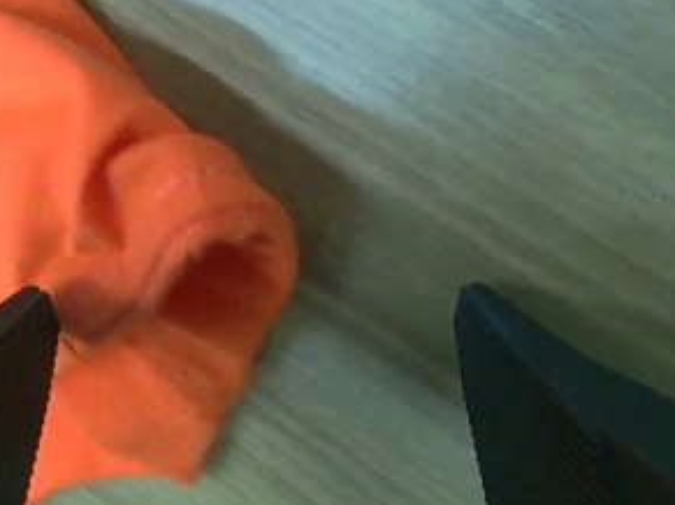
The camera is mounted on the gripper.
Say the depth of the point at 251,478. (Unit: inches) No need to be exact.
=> About 7 inches
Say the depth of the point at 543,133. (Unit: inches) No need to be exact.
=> About 6 inches
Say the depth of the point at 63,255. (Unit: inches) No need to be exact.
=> About 6 inches
